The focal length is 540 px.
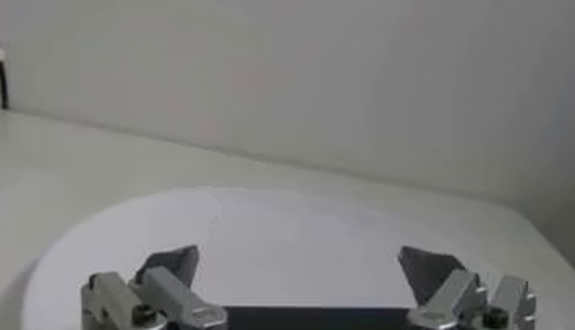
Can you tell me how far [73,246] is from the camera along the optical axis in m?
0.32

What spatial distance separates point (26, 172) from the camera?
1.567 ft

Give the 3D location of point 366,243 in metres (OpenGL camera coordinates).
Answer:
(0.064, -0.063, -0.439)

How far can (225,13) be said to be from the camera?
0.59 metres

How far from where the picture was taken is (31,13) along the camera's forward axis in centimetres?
60.1

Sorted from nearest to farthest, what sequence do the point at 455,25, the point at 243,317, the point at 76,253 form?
the point at 243,317 < the point at 76,253 < the point at 455,25

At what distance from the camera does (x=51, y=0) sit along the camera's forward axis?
23.44 inches

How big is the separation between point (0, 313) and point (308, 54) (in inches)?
16.22

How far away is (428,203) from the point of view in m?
0.60

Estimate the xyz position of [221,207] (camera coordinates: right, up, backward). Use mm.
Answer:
(-53, -33, -425)

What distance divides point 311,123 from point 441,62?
0.16 meters

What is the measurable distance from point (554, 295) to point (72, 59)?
0.55 metres

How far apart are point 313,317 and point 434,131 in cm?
49.6

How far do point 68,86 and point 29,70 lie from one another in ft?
0.16

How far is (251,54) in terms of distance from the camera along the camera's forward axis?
1.983ft

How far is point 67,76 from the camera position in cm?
62.2

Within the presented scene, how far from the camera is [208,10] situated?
23.26 inches

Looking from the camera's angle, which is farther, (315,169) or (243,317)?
(315,169)

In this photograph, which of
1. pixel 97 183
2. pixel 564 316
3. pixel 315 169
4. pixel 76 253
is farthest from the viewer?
pixel 315 169

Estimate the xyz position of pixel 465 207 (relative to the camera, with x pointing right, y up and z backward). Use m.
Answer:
(0.200, -0.048, -0.612)

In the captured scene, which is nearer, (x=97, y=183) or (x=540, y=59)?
(x=97, y=183)
